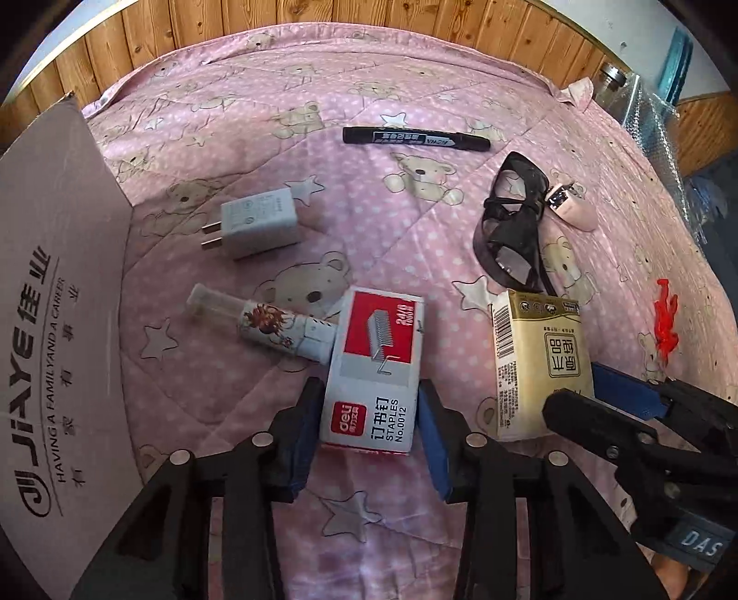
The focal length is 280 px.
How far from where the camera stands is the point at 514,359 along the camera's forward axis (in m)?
0.122

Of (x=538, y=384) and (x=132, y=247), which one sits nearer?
(x=538, y=384)

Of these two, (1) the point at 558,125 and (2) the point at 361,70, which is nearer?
(2) the point at 361,70

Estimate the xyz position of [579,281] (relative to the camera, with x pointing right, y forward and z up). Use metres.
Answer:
(0.158, 0.169, 0.024)

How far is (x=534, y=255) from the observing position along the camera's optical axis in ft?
0.472

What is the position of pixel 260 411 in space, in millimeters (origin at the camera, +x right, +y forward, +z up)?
(-49, 116, -44)

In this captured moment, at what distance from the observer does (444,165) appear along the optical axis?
0.649 feet

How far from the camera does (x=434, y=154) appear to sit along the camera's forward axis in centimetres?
20.4

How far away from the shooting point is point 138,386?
0.362ft

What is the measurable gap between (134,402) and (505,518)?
16.6 cm

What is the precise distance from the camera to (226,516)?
46 mm

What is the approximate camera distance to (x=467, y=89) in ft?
0.968

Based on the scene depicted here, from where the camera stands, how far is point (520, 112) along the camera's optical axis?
0.952 feet

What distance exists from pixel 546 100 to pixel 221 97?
1.899 feet

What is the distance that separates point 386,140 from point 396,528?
0.841 feet

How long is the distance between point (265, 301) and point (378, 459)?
0.306 feet

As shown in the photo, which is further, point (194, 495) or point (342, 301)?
point (342, 301)
